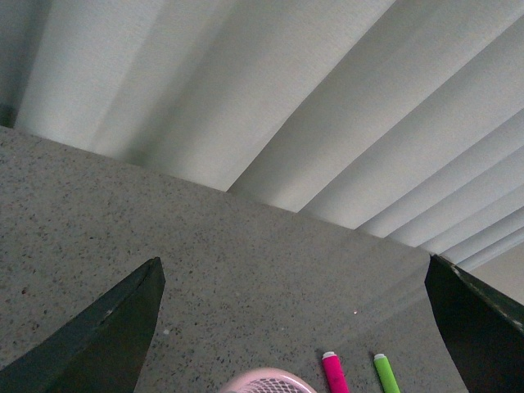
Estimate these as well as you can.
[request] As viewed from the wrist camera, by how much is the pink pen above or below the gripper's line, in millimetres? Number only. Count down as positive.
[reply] 234
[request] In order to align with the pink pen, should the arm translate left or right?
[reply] right
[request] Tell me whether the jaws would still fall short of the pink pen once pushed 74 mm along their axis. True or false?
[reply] true
